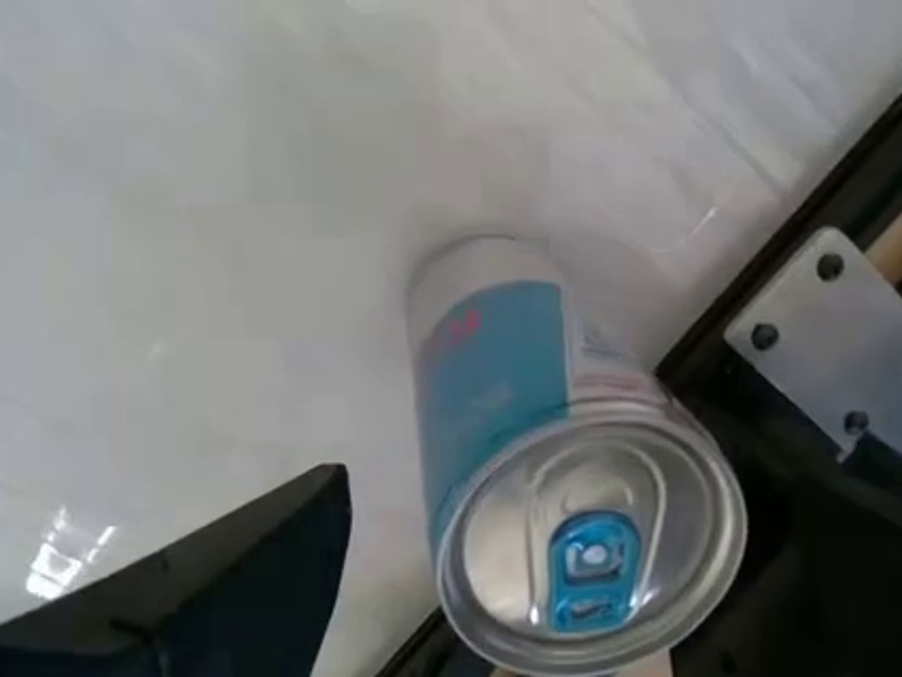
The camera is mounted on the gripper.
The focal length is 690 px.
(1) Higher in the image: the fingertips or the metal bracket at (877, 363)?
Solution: The metal bracket at (877, 363) is higher in the image.
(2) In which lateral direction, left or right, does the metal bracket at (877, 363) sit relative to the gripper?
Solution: Right, no doubt.
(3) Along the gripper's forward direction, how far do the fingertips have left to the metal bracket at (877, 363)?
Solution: 13.1 cm or so.
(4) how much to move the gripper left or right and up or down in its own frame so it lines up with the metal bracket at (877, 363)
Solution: It's 11.6 cm right and 2.3 cm down in the gripper's frame.
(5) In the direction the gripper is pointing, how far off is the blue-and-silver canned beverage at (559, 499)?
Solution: 1.5 cm forward.
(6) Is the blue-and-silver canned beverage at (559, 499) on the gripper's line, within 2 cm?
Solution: yes
